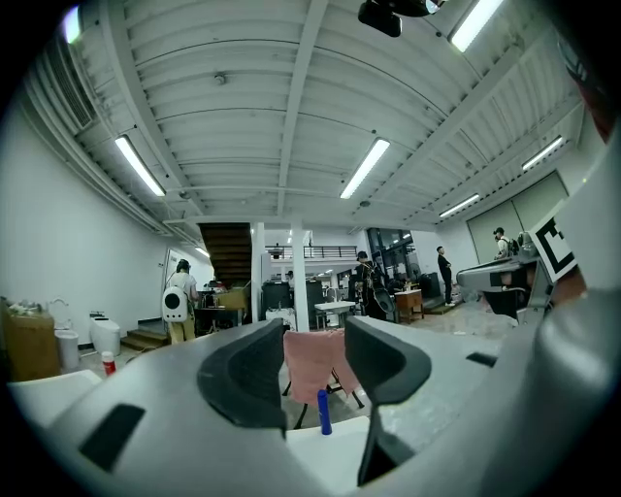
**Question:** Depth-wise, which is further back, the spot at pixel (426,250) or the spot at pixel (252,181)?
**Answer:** The spot at pixel (426,250).

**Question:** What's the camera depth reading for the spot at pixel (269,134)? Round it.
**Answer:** ~155 cm.

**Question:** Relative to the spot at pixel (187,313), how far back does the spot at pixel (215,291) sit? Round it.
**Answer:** ~134 cm.

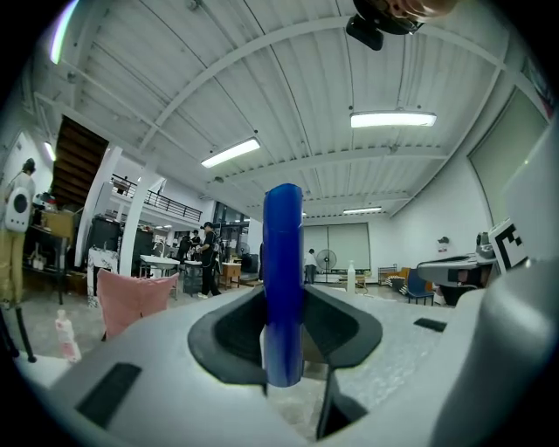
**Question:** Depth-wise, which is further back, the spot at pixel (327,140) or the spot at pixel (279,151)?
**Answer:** The spot at pixel (279,151).

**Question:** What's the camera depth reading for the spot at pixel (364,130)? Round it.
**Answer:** ~158 cm.

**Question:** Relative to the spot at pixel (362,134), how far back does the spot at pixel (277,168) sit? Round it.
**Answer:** ~85 cm.

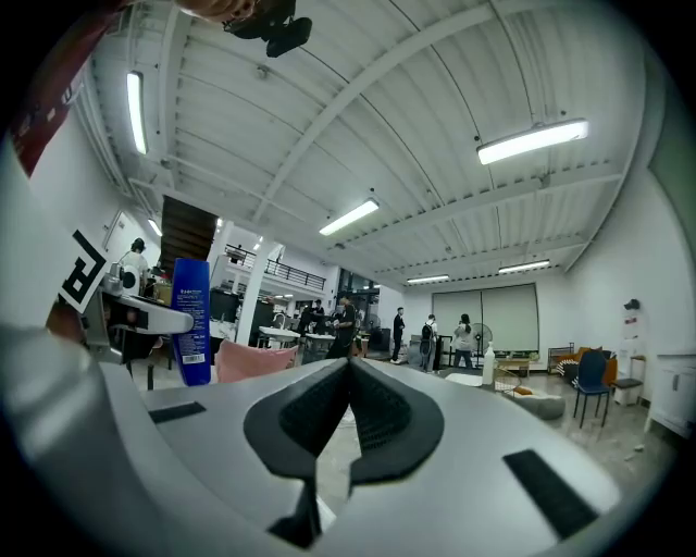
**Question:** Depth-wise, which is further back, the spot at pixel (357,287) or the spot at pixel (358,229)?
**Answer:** The spot at pixel (357,287).

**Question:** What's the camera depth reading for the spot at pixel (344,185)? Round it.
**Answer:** ~211 cm.

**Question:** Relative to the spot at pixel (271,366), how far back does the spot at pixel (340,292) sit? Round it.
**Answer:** ~463 cm.

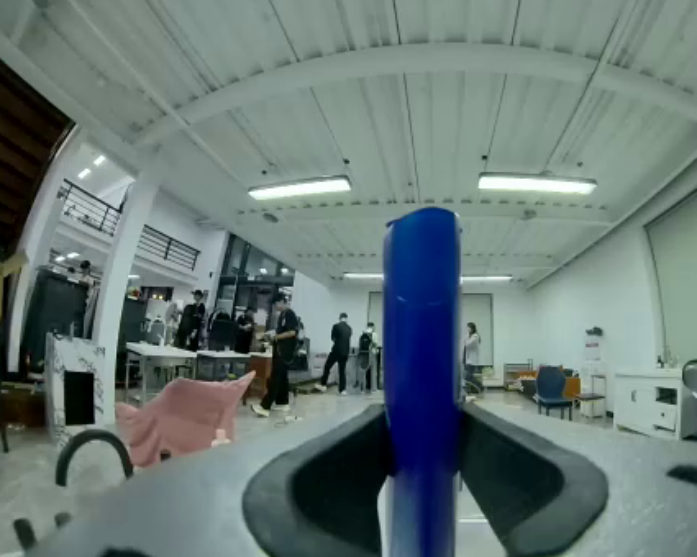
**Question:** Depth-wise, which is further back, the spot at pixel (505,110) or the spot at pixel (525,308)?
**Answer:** The spot at pixel (525,308).

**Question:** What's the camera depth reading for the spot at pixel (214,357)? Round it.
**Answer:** ~334 cm.

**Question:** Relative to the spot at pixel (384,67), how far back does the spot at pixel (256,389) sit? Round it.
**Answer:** ~301 cm.

